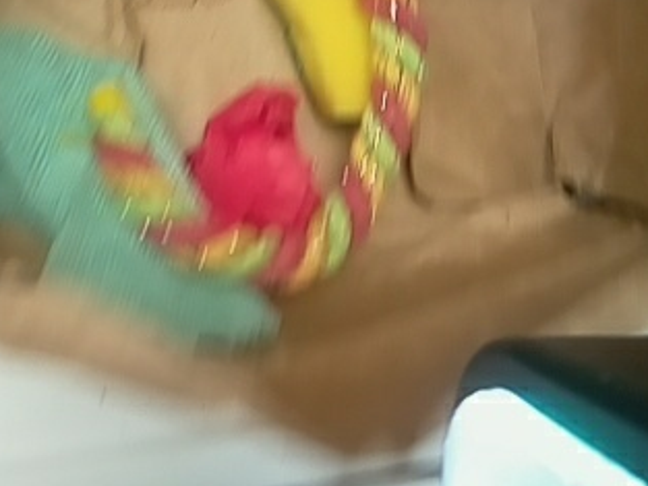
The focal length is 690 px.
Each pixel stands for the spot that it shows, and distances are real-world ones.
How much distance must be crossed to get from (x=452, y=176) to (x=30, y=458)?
186 mm

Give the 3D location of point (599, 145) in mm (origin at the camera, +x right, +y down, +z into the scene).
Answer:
(98, -35, 262)

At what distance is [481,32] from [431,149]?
0.158ft

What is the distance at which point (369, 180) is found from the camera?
22.3 centimetres

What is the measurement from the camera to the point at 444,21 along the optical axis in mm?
258

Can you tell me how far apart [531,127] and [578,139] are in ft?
0.056

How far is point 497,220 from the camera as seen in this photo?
0.260m

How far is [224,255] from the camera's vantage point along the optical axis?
21.1 centimetres

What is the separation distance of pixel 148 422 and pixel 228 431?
2.9 centimetres

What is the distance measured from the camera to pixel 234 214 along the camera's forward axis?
0.211 meters

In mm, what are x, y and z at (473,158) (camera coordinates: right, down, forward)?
(55, -31, 262)

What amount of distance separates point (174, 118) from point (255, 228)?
0.060 metres

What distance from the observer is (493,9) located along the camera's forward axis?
0.261 meters

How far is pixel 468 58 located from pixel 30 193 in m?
0.167

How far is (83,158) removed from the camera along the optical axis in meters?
0.217

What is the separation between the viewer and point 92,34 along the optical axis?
0.757ft

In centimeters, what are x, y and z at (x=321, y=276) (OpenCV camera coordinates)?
(0.0, 1.1, 22.3)

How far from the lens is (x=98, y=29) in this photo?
23.1 centimetres
